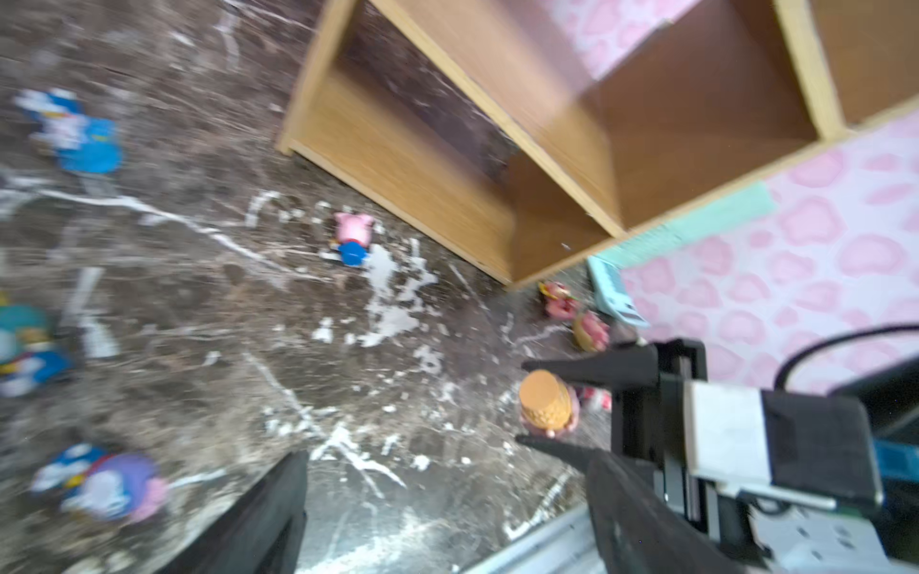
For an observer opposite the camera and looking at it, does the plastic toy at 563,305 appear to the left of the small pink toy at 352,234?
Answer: Yes.
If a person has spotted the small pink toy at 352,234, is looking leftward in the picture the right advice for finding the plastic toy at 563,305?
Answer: No.
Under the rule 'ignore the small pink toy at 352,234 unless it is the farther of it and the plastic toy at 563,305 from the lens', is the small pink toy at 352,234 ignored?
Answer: Yes.
